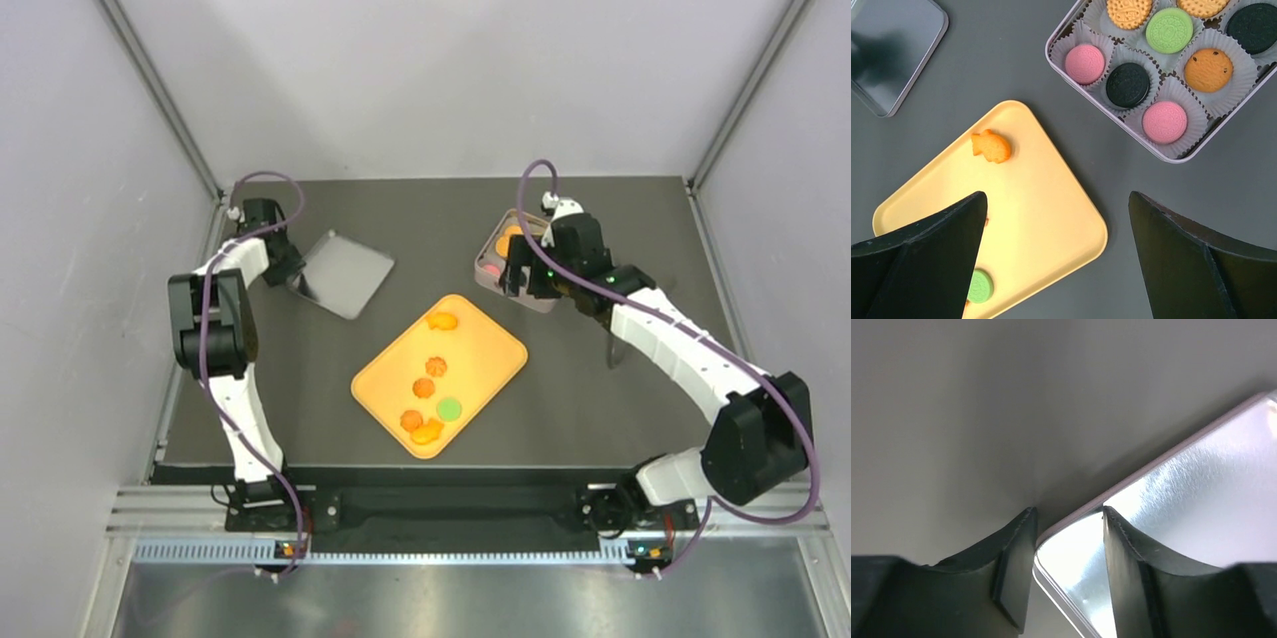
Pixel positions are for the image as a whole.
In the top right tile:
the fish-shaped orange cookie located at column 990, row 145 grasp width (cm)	3.4
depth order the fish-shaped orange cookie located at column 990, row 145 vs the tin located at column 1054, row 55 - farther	fish-shaped orange cookie
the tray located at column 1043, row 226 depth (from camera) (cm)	32.4
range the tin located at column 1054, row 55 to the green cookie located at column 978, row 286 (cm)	30.3
